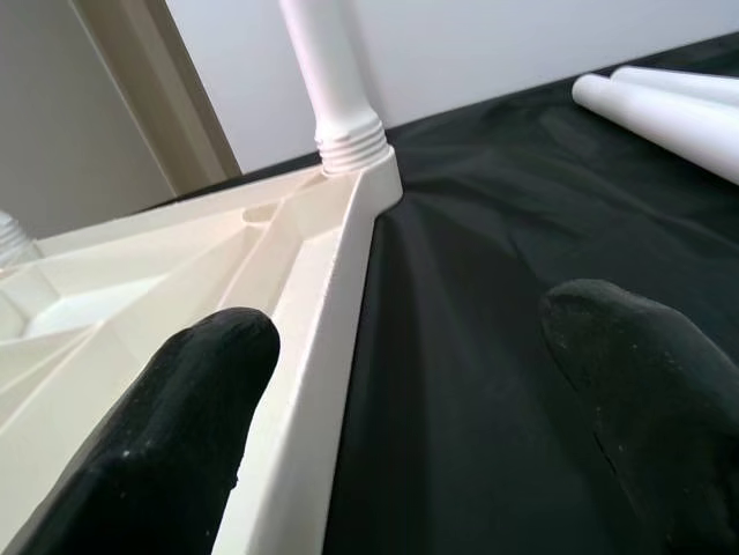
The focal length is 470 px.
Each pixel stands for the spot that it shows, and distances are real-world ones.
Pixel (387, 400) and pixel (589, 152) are 281 millimetres apart.
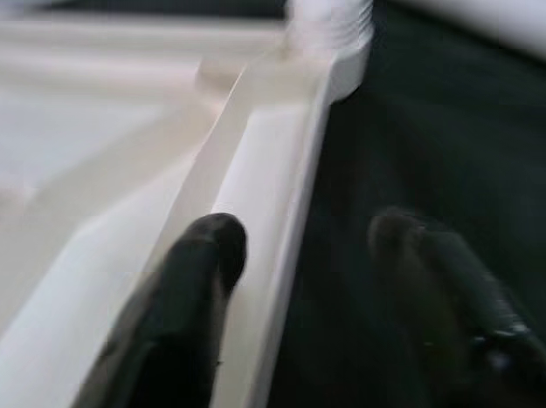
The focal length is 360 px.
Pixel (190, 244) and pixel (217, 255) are 6 millimetres apart.
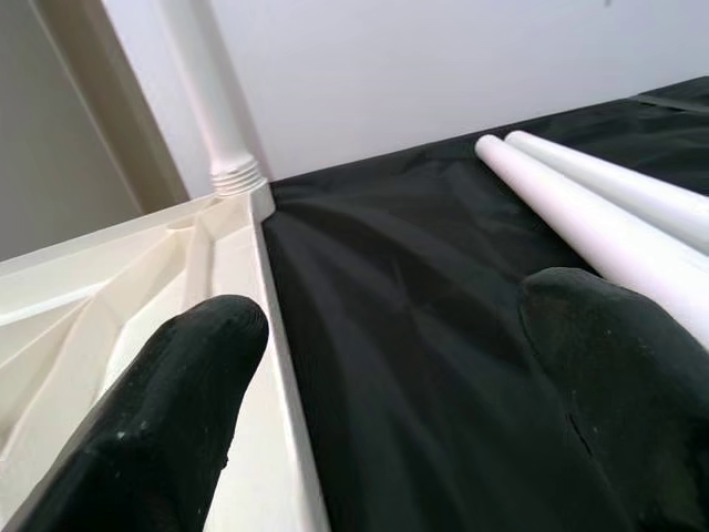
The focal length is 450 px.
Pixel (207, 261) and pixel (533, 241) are 276 millimetres apart.
